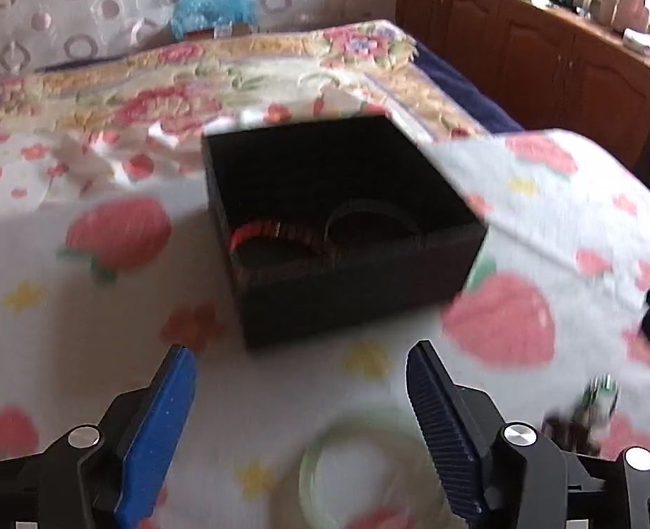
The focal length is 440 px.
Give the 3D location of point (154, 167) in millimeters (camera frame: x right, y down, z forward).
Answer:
(-323, -182, 765)

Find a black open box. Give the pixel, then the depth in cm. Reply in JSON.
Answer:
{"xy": [339, 219], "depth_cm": 27.7}

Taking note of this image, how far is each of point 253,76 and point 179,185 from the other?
0.902m

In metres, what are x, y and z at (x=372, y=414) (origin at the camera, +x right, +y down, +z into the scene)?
(0.023, 0.071, 0.198)

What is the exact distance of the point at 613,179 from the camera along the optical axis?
1.199ft

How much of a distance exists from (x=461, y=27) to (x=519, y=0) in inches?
14.69

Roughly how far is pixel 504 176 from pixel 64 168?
2.645ft

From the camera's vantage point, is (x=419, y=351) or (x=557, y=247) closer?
(x=419, y=351)

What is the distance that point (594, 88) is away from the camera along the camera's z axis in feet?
3.808

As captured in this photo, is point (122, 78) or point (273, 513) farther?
point (122, 78)

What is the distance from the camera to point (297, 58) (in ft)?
3.891

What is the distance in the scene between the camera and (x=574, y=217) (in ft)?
1.036

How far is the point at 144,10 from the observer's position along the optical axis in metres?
1.588

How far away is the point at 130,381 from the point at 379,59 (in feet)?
4.099

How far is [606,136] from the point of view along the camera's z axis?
118.5 cm

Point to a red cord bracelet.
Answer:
(265, 235)

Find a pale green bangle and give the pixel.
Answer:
[360,468]

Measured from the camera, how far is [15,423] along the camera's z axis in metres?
0.170

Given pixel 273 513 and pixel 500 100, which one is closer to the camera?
pixel 273 513

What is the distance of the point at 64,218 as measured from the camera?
27.4cm
